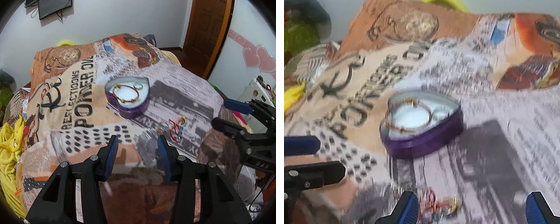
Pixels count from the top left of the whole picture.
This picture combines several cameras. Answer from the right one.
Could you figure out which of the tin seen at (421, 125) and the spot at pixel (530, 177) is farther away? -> the tin seen at (421, 125)
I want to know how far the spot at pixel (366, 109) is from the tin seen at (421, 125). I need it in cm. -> 10.6cm
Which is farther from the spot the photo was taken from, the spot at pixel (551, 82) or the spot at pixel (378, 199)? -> the spot at pixel (551, 82)
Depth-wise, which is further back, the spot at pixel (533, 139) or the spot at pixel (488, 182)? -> the spot at pixel (533, 139)
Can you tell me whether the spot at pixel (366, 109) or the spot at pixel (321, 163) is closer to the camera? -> the spot at pixel (321, 163)
